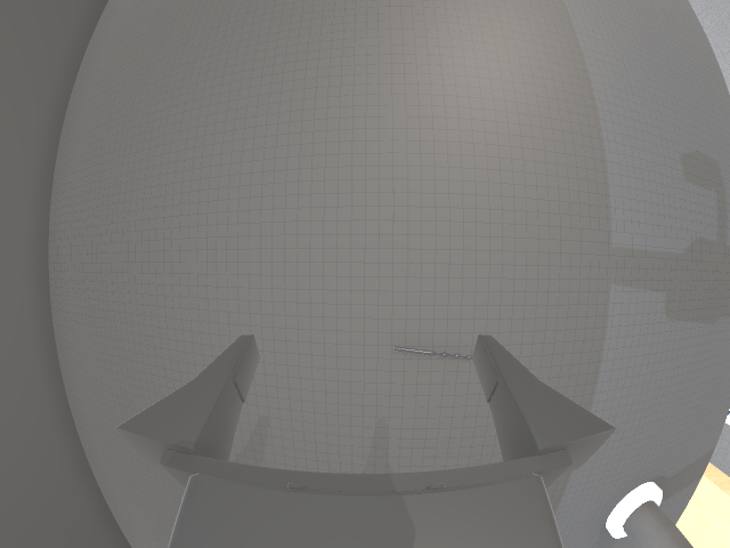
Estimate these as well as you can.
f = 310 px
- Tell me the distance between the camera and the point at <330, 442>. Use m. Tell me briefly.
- 0.251 m or so.
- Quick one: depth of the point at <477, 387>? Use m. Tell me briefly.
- Depth: 0.236 m.
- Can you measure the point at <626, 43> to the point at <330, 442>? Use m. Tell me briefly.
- Around 0.534 m, point to point.
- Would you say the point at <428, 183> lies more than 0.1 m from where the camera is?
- Yep.
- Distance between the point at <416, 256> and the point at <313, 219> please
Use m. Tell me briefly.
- Approximately 0.086 m.
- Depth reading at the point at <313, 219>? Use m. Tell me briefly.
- Roughly 0.241 m.
